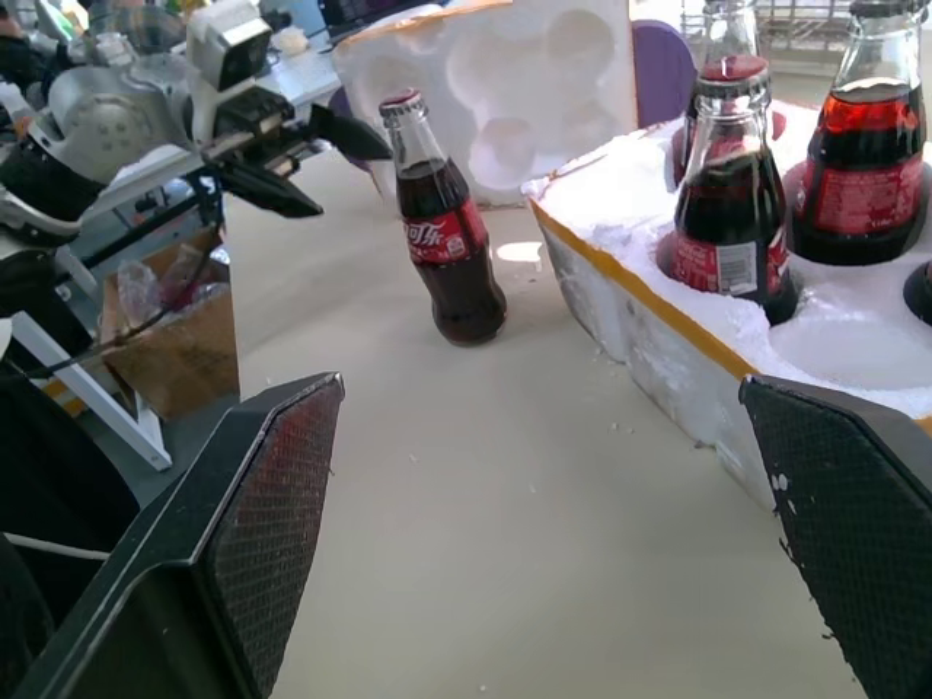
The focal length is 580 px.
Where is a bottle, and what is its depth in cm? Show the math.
Location: (447, 236)
Edge pixels: (408, 90), (475, 342)
Size in pixels = √((475 − 408)² + (342 − 90)²) = 261 px
Real size ≈ 17.3 cm
Depth = focal length × real size / size in pixels = 580 × 17.3 / 261 = 38.4 cm
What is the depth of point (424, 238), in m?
0.37
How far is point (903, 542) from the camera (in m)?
0.06
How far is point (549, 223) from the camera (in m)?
0.36
